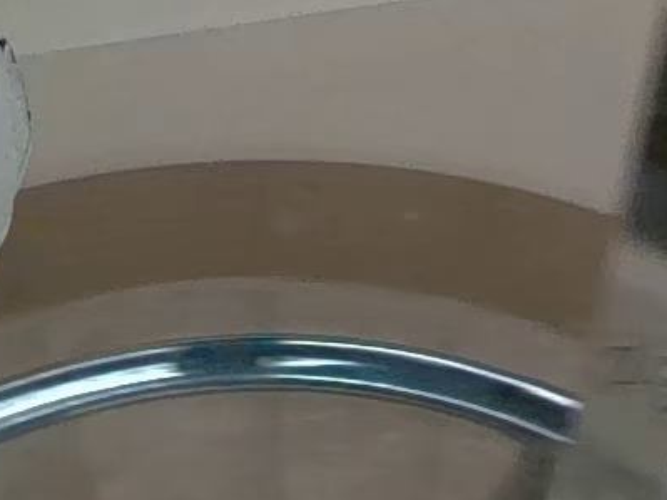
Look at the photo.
viewer distance to the spot at <350, 218>	20.7 cm
viewer distance to the spot at <241, 181>	21.5 cm
viewer distance to the spot at <264, 397>	18.6 cm
viewer distance to the spot at <448, 286>	19.8 cm
viewer distance to the spot at <283, 261>	20.1 cm
viewer distance to the spot at <380, 408>	18.5 cm
the spot at <54, 460> z distance from camera	18.0 cm
est. distance the spot at <350, 218> to the spot at <283, 261>	1.6 cm
